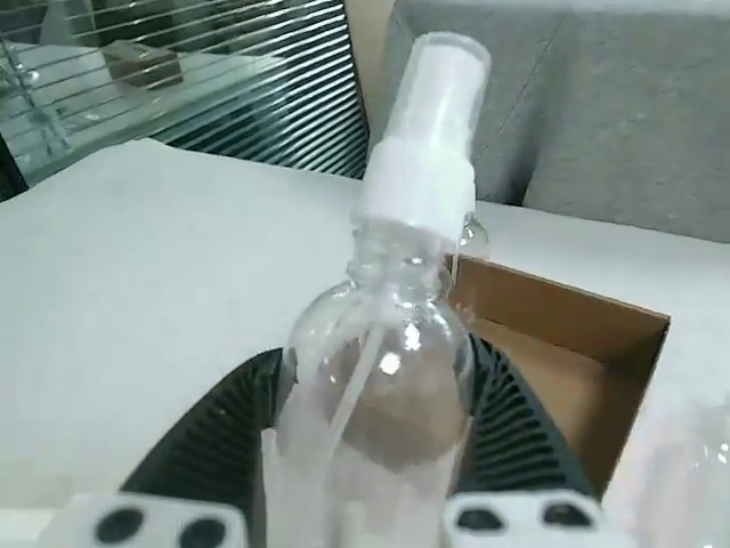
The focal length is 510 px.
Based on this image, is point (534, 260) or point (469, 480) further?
point (534, 260)

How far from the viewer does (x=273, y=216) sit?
0.585 m

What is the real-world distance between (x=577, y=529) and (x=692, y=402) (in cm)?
31.8

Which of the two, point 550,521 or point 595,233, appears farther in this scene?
point 595,233

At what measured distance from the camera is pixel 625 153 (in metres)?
0.472

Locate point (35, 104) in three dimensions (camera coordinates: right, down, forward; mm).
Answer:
(-473, -238, 719)

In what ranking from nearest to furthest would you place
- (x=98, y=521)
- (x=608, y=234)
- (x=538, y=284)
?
(x=98, y=521)
(x=538, y=284)
(x=608, y=234)

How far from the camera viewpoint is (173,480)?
82mm

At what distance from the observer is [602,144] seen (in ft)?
1.556

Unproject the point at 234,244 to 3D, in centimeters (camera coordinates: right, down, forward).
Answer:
(-14.8, -3.1, 54.3)

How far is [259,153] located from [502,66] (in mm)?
760

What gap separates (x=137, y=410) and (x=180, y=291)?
5.51 inches

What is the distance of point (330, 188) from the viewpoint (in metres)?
0.623

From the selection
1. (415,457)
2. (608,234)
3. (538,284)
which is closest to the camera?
(415,457)

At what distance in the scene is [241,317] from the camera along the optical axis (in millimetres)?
449

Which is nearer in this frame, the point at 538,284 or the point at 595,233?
the point at 538,284

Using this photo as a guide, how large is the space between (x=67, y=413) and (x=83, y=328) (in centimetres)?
10.1

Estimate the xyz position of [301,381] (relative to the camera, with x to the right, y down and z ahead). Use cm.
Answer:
(-1.6, 2.3, 11.2)

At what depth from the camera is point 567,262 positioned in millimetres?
481

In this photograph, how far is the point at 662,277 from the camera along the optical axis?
0.449 meters

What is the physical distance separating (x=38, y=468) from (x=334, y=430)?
0.319 m

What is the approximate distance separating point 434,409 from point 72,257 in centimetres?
53.6

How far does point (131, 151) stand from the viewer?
744 millimetres
